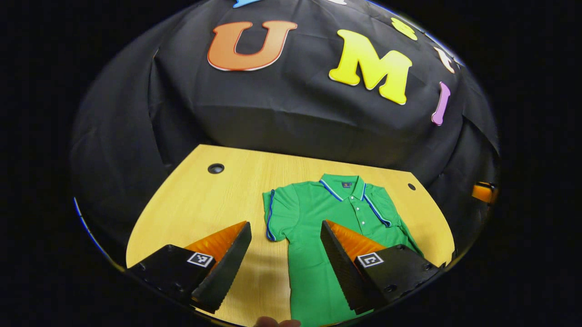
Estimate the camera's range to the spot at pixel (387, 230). Around 11.0 inches.
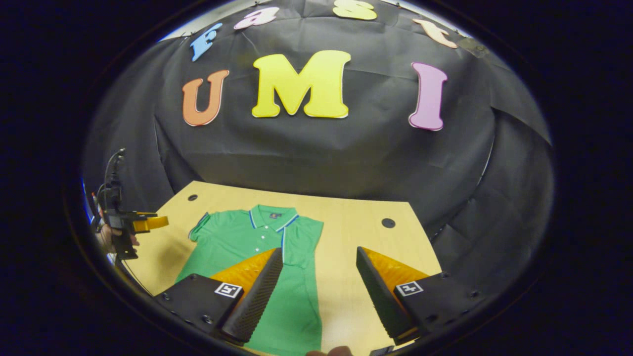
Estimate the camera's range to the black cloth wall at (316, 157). Around 22.7 inches.
